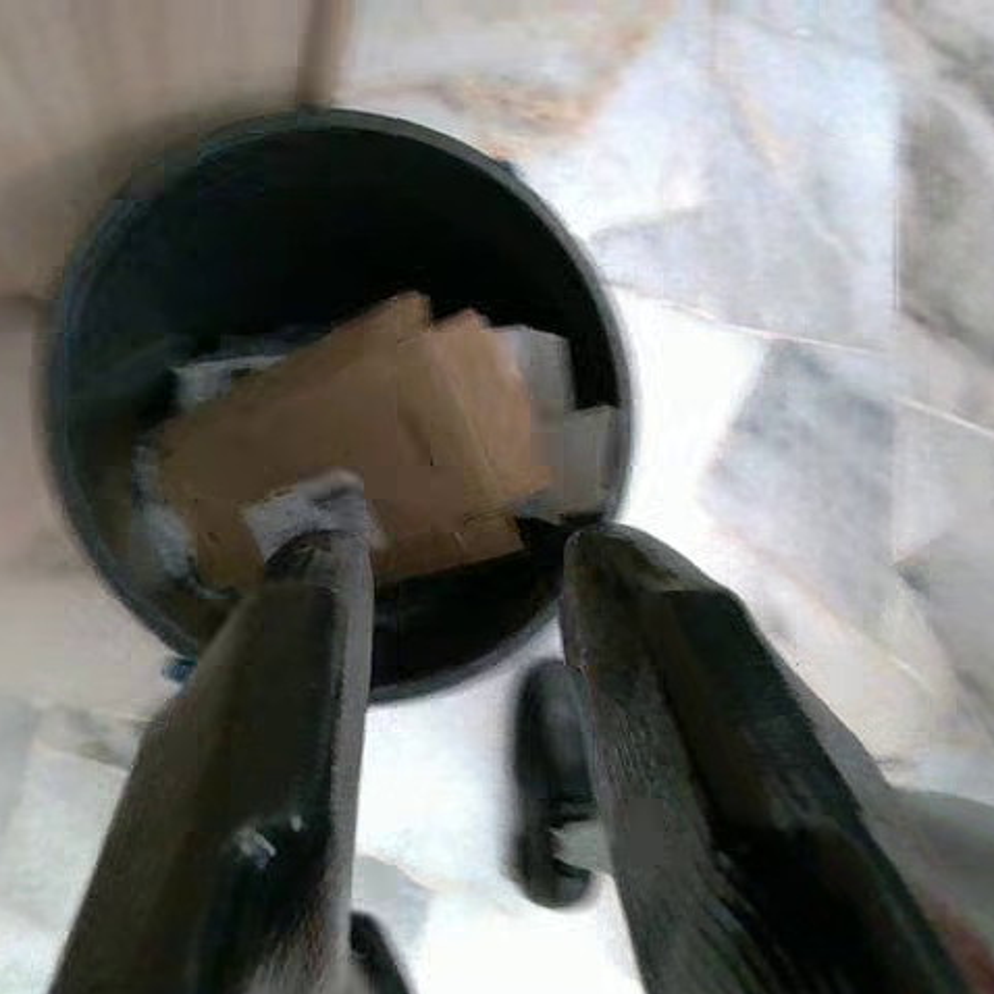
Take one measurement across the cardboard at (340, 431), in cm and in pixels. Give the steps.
True span ≈ 14.8 cm
Edges: (304, 350), (405, 576)
Apparent span = √((405 − 304)² + (576 − 350)²) = 248 px
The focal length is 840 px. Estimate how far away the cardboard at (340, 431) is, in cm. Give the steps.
Depth = focal length × true span ÷ apparent span = 840 × 14.8 ÷ 248 = 50.1 cm
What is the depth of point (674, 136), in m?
0.782
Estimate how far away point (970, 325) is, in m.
0.851
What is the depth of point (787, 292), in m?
0.793
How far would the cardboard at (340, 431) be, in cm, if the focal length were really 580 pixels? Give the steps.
Depth = focal length × true span ÷ apparent span = 580 × 14.8 ÷ 248 = 34.6 cm
